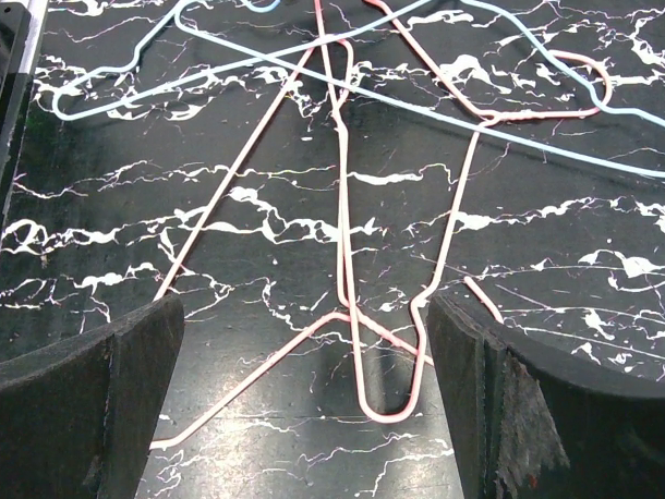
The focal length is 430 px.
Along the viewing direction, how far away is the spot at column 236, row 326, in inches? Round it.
around 11 in
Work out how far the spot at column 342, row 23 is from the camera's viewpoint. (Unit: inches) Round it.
around 14 in
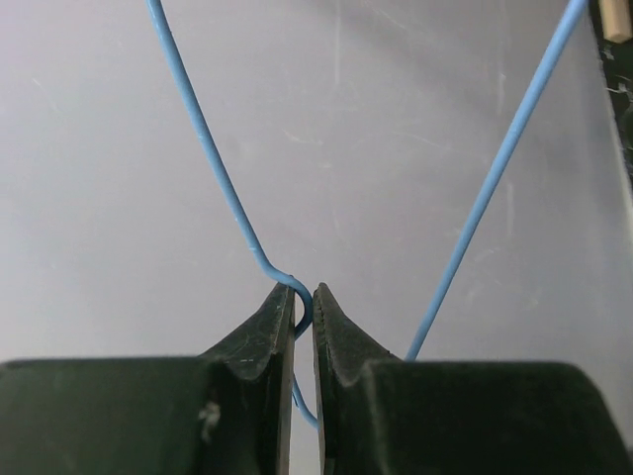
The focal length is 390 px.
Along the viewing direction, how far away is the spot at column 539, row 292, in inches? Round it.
around 16 in
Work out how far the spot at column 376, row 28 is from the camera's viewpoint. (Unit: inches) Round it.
around 14 in
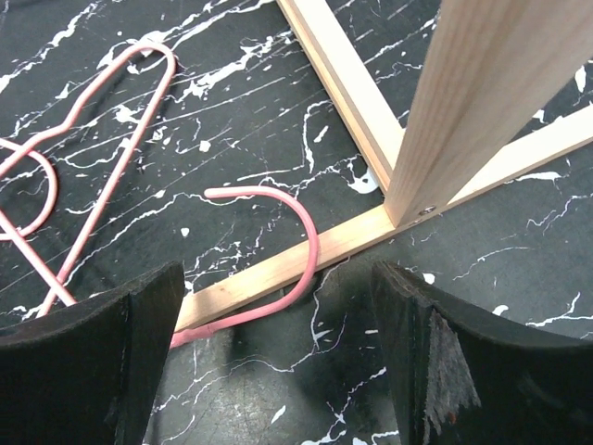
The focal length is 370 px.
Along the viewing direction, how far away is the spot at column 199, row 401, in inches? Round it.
around 7 in
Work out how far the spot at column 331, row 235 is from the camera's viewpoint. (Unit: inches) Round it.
around 6 in
